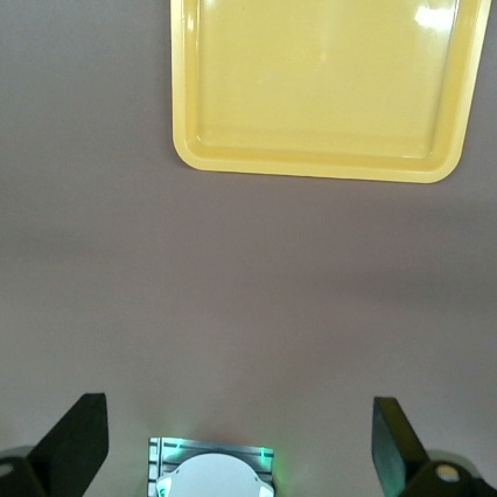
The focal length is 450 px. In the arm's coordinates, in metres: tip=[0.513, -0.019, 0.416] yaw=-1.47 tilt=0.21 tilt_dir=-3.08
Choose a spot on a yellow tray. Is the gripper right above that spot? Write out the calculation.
Yellow tray: pixel (319, 68)
Going straight down, the gripper lands at: (263, 182)
Offset right in the image ≈ 0.066 m
Offset up in the image ≈ 0.131 m
Image right, in the arm's axes = (cos(yaw), sin(yaw)) = (cos(-1.47), sin(-1.47)) = (0.101, -0.995)
Image up, in the arm's axes = (-sin(yaw), cos(yaw)) = (0.995, 0.101)
Move = offset right × image right + offset up × image up = 0.066 × (0.101, -0.995) + 0.131 × (0.995, 0.101) = (0.137, -0.052) m
Goal = tip + move = (0.513, -0.019) + (0.137, -0.052) = (0.650, -0.071) m
Distance to move = √(0.137² + (-0.052)²) = 0.147 m
Lined up (within 0.02 m)? 0.147 ≥ 0.02, so no
